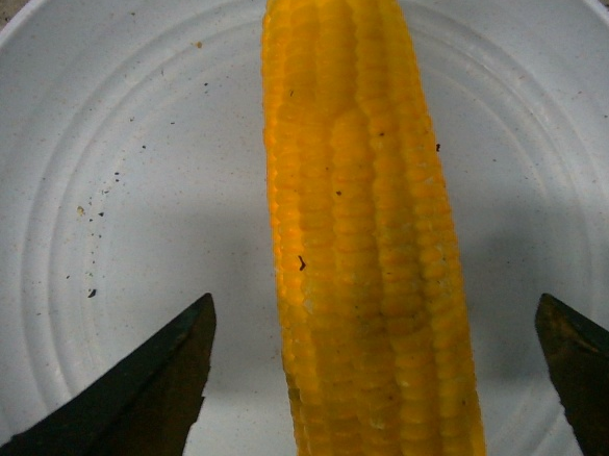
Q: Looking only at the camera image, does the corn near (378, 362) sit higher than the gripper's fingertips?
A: no
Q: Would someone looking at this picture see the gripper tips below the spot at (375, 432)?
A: no
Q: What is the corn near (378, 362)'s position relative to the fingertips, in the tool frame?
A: 2mm to the right, 1mm down, 16mm back
